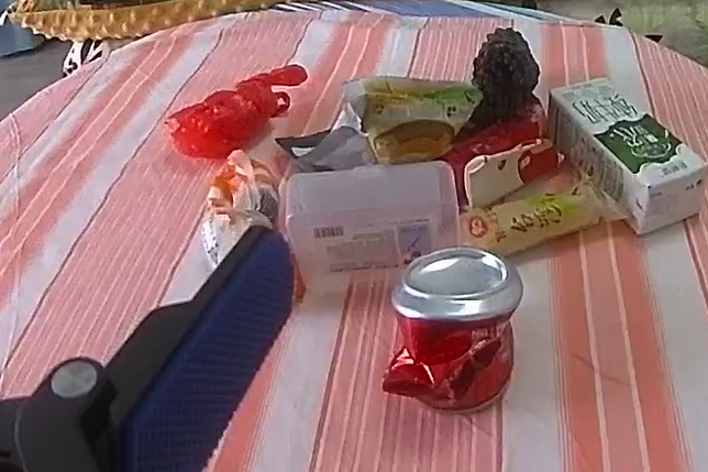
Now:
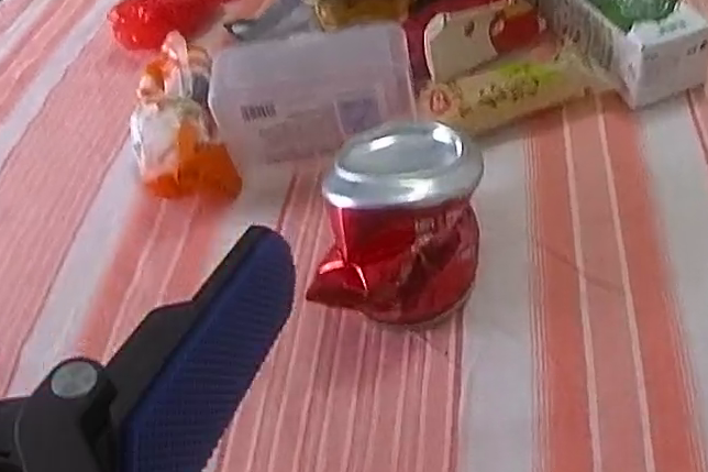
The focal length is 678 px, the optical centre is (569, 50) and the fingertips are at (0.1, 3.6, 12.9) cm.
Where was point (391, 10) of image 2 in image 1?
[437, 146]
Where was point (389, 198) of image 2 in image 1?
[447, 312]
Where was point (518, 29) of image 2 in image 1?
[541, 162]
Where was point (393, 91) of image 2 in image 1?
[442, 221]
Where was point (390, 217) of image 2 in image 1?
[450, 327]
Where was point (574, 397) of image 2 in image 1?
[592, 468]
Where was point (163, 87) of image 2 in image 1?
[231, 199]
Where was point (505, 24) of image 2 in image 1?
[530, 159]
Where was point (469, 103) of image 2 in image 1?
[504, 229]
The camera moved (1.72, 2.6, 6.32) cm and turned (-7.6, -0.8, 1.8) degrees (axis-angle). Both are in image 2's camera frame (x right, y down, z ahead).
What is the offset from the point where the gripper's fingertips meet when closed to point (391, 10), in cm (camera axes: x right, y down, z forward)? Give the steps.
Match in image 1: (437, 146)
Lens distortion: small
Without the rotation = (437, 146) rotated by (7.6, 0.8, -1.8) degrees = (450, 59)
Shift in x = 450 - 391 = 59 px
Pixels from centre = 450 - 569 = -119 px
Depth = (focal length * move right - pixels from centre * move ahead) / shift = (678 * 1.72 - (-119) * 6.32) / 59 = (1166.16 - (-752.08)) / 59 = 1918.24 / 59 = 32.5 cm
Right of the camera ~ -8.7 cm
Down from the camera ~ -2.0 cm
Offset = (right, down, depth) - fingertips = (-8.7, -2.0, 32.5) - (0.1, 3.6, 12.9) = (-8.8, -5.6, 19.6) cm
Between the fingers? no
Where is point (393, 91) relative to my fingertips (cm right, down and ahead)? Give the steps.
Match in image 1: (442, 221)
Lens distortion: small
Without the rotation = (442, 221) rotated by (7.6, 0.8, -1.8) degrees = (459, 131)
Shift in x = 459 - 393 = 66 px
Pixels from centre = 459 - 569 = -110 px
Depth = (focal length * move right - pixels from centre * move ahead) / shift = (678 * 1.72 - (-110) * 6.32) / 66 = (1166.16 - (-695.2)) / 66 = 1861.36 / 66 = 28.2 cm
Right of the camera ~ -7.5 cm
Down from the camera ~ 1.8 cm
Offset = (right, down, depth) - fingertips = (-7.5, 1.8, 28.2) - (0.1, 3.6, 12.9) = (-7.6, -1.8, 15.3) cm
Between the fingers? no
